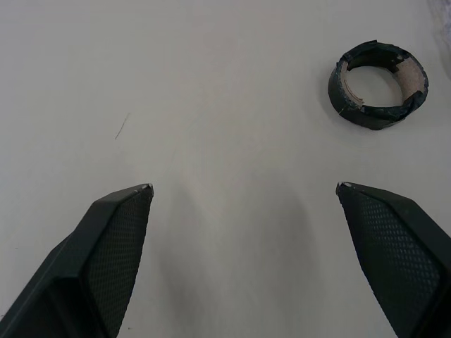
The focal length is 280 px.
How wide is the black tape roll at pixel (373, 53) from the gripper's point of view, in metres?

Roughly 0.043 metres

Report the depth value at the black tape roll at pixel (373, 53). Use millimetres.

Roughly 134 millimetres

